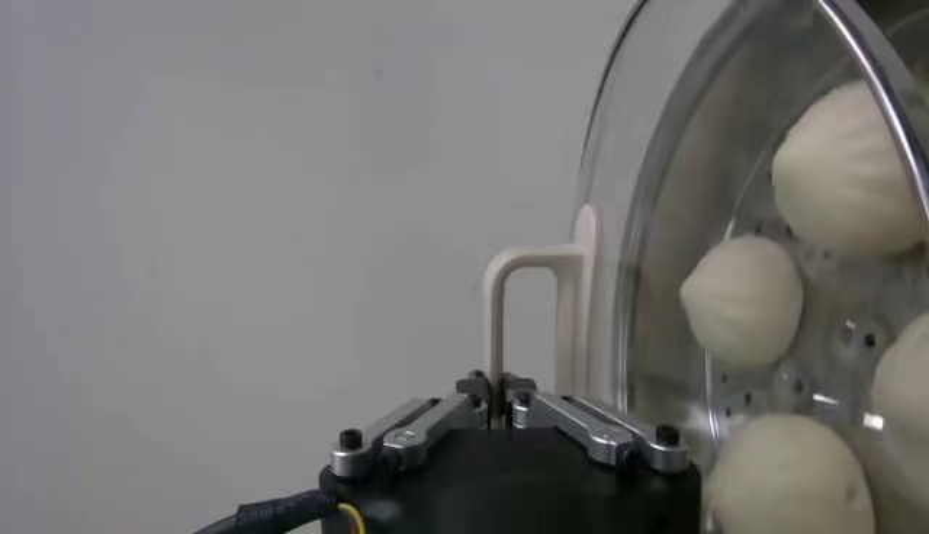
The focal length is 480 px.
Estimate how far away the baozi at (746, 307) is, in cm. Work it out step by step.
Real span ~ 7.7 cm
Edges: (724, 241), (766, 365)
Span in the image = sqrt((766 - 724)**2 + (365 - 241)**2) = 131 px
Depth = focal length * real span / span in the image = 480 * 7.7 / 131 = 28.2 cm
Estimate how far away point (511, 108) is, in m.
0.52
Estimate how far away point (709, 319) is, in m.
0.28
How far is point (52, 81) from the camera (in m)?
0.51
